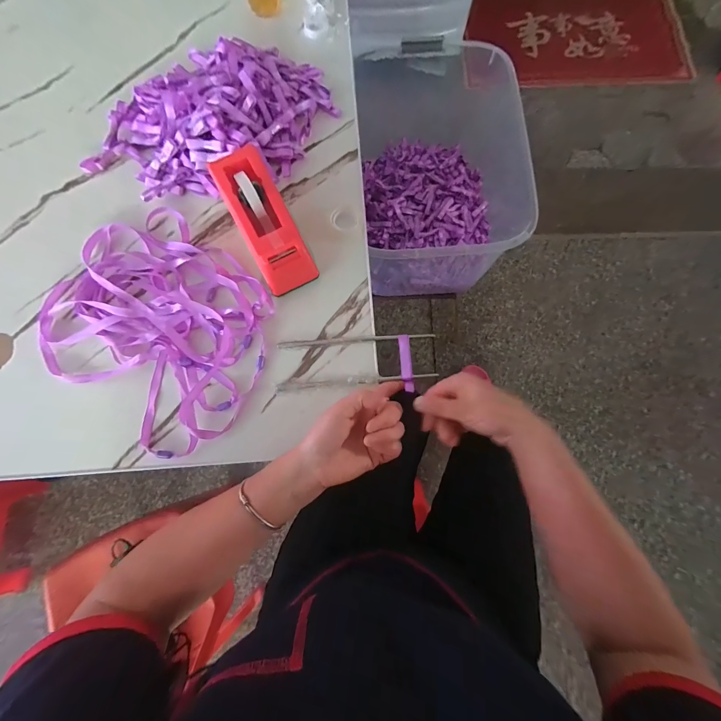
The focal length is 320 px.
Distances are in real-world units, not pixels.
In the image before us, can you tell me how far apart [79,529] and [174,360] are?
111.7 cm

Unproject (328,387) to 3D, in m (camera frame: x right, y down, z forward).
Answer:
(-0.036, 0.031, 0.361)

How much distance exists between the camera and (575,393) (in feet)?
3.63

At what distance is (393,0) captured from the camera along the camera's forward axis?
114.1cm

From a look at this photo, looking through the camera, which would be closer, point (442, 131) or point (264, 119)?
point (264, 119)

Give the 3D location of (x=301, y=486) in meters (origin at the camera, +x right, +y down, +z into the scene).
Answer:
(-0.056, 0.119, 0.302)

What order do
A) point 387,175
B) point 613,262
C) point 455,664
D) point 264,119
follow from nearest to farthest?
1. point 455,664
2. point 264,119
3. point 387,175
4. point 613,262

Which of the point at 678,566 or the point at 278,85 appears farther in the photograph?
the point at 678,566

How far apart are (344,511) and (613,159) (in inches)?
69.94

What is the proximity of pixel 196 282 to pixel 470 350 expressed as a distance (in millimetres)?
948

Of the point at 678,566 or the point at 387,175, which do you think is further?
the point at 678,566

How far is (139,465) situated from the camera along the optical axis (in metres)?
0.35

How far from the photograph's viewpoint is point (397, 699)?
330 mm

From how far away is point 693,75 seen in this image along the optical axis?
5.042ft

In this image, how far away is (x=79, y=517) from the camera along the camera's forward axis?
3.397 ft

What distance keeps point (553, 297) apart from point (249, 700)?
4.353 ft

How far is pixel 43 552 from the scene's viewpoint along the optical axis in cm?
101.0

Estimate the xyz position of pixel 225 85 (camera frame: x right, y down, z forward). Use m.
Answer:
(-0.176, -0.357, 0.417)

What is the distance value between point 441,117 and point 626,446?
1.51 metres

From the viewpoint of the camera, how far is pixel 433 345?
1149mm

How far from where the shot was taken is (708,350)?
111.0 centimetres

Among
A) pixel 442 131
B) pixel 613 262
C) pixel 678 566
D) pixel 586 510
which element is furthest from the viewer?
pixel 442 131

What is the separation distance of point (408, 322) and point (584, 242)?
77.5 cm
